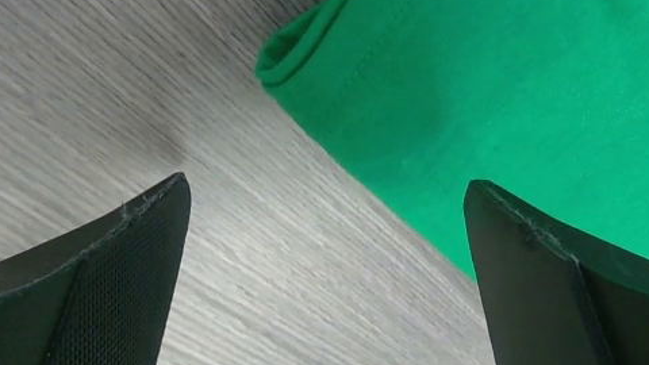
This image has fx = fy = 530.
Operator: Would lining up on the green fabric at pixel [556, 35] mean heading right? Yes or no?
Robot: Yes
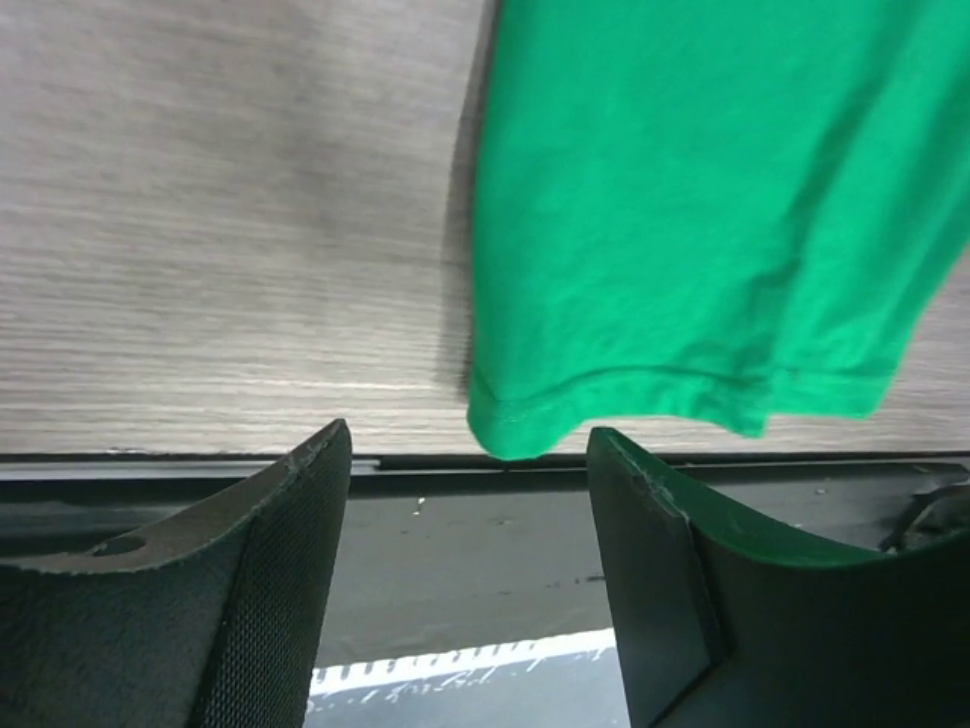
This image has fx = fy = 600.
Operator: Would lining up on the green fabric at pixel [722, 188] mean heading right? Yes or no?
Robot: Yes
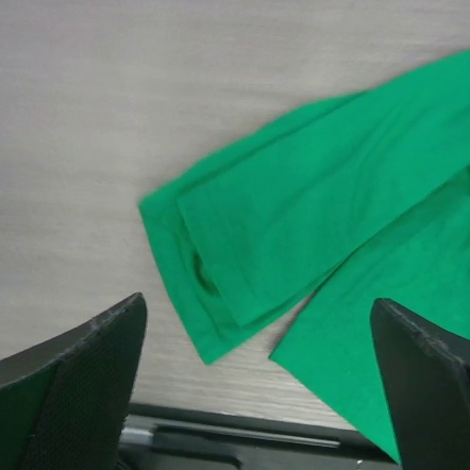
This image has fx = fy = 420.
Operator: Would lining up on the green cloth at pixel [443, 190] mean heading right? Yes or no?
Robot: Yes
